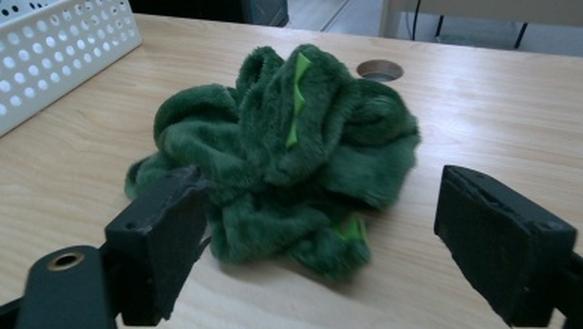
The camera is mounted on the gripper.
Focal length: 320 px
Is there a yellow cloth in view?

Nope.

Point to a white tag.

No white tag visible.

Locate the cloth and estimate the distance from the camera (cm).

(x=278, y=152), 18 centimetres

